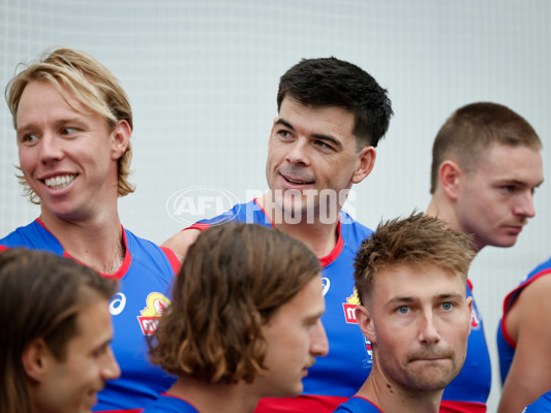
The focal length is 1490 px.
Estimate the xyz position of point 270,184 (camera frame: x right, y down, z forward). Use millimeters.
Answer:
(-19, -81, 5449)

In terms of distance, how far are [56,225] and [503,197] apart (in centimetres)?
280

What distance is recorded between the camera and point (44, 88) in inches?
175

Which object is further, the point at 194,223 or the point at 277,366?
the point at 194,223

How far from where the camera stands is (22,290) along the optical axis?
2746mm

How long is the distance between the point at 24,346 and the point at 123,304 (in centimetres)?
166

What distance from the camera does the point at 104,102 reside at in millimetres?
4585

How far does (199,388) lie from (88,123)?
140cm

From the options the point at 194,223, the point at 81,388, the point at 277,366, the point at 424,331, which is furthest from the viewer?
the point at 194,223

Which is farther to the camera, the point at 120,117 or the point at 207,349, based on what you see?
the point at 120,117

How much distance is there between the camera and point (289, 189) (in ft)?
17.4

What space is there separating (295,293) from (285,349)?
5.1 inches

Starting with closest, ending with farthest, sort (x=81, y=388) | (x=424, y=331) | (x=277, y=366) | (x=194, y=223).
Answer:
(x=81, y=388) → (x=277, y=366) → (x=424, y=331) → (x=194, y=223)

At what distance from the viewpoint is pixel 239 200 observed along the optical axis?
9.33 metres

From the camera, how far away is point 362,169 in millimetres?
5671

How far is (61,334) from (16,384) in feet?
0.49

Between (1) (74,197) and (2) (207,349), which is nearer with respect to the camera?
(2) (207,349)

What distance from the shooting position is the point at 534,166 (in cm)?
683

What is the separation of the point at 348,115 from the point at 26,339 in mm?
2878

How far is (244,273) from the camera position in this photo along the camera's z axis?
3250 mm

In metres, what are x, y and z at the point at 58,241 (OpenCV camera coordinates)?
(-0.66, 0.10, 4.49)

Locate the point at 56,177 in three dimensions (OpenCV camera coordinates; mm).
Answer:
(-651, -88, 4412)

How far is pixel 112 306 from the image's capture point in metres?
4.32
